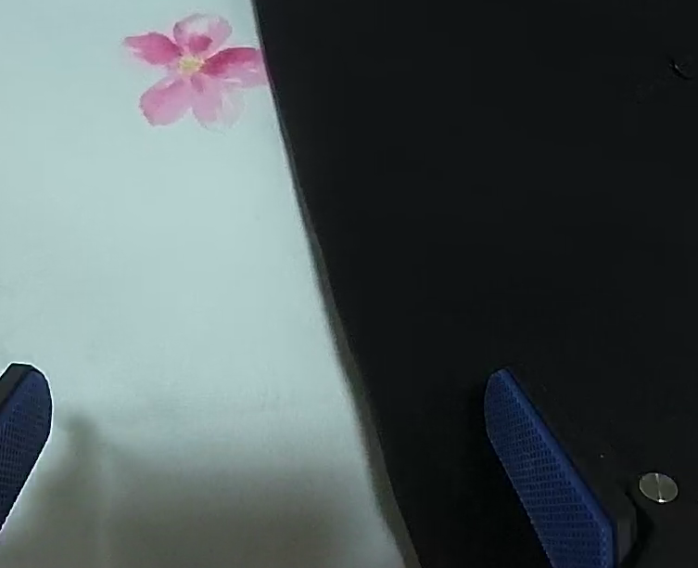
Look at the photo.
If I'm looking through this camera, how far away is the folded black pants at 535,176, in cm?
17.8 cm.
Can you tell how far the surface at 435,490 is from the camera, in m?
0.143 m.
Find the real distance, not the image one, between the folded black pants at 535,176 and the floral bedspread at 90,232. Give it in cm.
14.1 cm.
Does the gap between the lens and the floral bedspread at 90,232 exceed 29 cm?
No.
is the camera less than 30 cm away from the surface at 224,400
Yes.
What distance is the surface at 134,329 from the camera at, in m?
0.155 m.
